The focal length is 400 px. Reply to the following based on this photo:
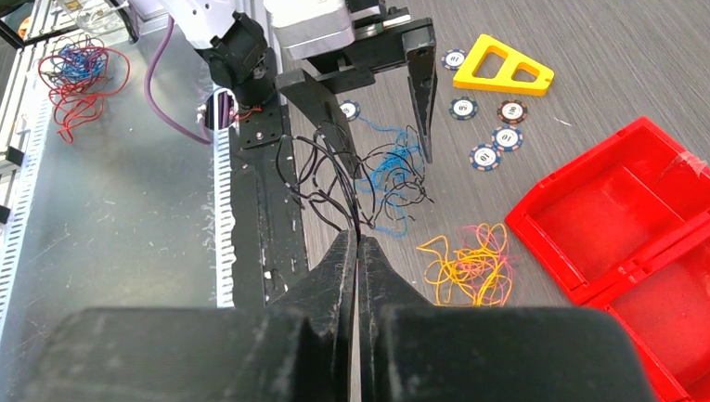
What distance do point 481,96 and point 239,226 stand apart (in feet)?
1.287

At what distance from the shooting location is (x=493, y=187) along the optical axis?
51.3 centimetres

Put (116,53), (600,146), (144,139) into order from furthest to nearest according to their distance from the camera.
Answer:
1. (116,53)
2. (144,139)
3. (600,146)

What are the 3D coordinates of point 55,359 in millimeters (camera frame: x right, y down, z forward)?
(-24, 13, 33)

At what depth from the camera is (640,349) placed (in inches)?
14.43

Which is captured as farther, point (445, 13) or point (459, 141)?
point (445, 13)

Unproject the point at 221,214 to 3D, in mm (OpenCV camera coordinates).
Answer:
(-194, 20, 588)

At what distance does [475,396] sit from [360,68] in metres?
0.306

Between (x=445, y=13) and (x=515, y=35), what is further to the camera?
(x=445, y=13)

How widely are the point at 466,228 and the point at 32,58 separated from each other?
964mm

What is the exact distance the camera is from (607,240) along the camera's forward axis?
0.453 m

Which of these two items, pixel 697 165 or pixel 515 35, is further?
pixel 515 35

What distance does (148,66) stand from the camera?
753mm

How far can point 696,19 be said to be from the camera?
54.5cm

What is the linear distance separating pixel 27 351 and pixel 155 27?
0.615 metres

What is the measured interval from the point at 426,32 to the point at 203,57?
39.5 cm

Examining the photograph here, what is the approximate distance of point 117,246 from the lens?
1.985ft

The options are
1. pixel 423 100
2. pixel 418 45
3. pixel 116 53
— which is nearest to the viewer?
pixel 418 45

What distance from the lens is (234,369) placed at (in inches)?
1.25

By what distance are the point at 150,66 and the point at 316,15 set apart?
0.653m

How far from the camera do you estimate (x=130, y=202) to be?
24.98 inches

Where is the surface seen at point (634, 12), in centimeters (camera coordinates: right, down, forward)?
(41.2, -27.8, 57.3)

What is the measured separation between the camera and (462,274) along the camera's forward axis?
47.5 centimetres
